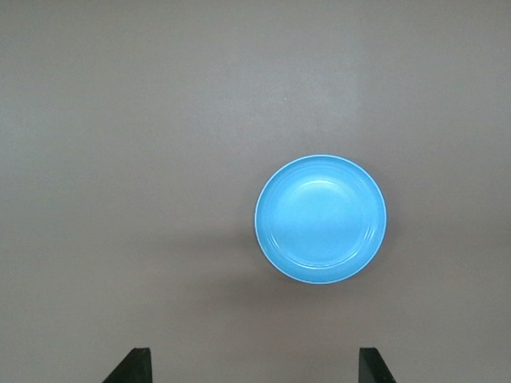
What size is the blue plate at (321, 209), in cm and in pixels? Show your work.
Actual size ≈ 19.7 cm
Opposite edges: (255, 219), (385, 219)
Size in pixels = 385 − 255 = 130 px
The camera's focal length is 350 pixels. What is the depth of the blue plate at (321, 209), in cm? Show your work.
Distance from the camera = focal length × actual size ÷ size in pixels = 350 × 19.7 ÷ 130 = 53.0 cm
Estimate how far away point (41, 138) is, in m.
0.535
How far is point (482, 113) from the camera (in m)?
0.521
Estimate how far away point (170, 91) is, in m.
0.521
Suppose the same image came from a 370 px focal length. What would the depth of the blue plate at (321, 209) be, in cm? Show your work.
Distance from the camera = focal length × actual size ÷ size in pixels = 370 × 19.7 ÷ 130 = 56.1 cm
